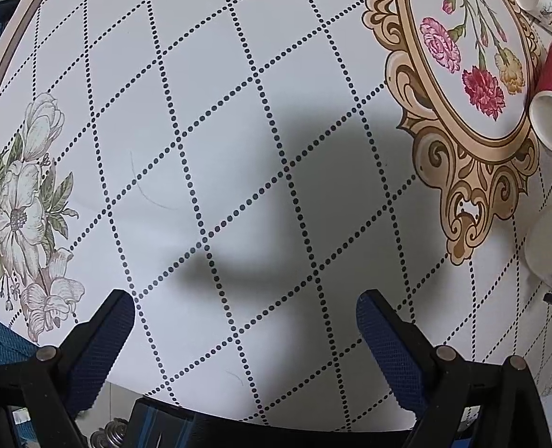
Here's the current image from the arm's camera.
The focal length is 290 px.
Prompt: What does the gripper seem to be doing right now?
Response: Hovering open over a covered table

Prompt: The surface at 392,28 — depth? (in centimetres)
Response: 16.4 centimetres

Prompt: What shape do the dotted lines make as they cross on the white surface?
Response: Diamonds

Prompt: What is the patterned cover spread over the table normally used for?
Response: It is used to protect and decorate a table.

